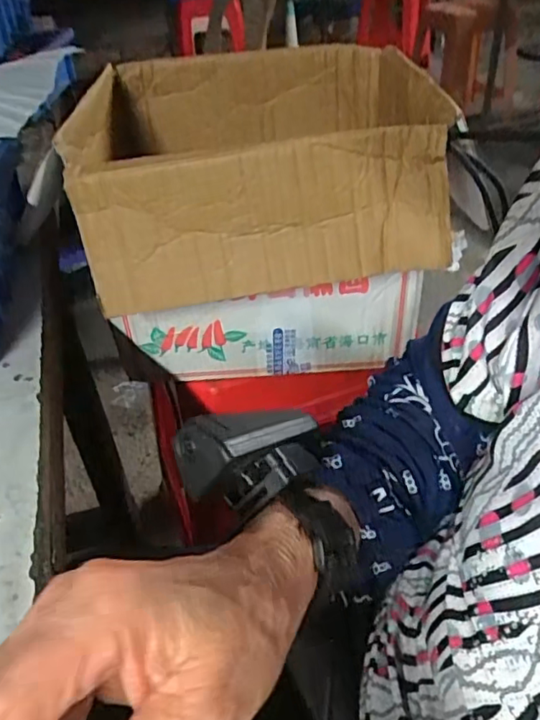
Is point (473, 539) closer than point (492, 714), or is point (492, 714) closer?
point (492, 714)

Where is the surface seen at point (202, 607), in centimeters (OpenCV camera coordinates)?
(-2.0, 7.4, 17.1)

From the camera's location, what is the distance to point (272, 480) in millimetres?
241

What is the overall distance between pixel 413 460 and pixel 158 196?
26.3cm

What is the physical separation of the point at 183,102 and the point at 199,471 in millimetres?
525

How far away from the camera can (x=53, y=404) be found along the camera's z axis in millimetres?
366

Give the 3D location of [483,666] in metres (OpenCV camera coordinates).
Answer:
(0.082, 0.118, 0.221)

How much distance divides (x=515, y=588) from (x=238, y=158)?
1.069 ft

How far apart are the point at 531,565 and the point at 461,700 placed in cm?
6.7

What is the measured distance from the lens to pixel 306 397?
0.625 m

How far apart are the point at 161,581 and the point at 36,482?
166 mm

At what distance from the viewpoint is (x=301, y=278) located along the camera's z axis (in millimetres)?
459

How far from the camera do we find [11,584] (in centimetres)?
26.1

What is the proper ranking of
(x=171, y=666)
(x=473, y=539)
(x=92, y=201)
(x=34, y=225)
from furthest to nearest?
(x=34, y=225), (x=92, y=201), (x=473, y=539), (x=171, y=666)

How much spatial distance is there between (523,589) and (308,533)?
3.15 inches

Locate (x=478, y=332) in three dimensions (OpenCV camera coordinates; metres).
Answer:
(0.097, -0.013, 0.267)

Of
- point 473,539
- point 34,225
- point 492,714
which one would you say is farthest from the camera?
point 34,225

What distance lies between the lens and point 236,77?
61.3cm

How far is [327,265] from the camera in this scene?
1.492ft

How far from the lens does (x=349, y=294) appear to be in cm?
51.8

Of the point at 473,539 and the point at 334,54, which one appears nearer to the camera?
the point at 473,539

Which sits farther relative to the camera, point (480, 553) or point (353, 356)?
point (353, 356)

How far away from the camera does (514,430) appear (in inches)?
9.19
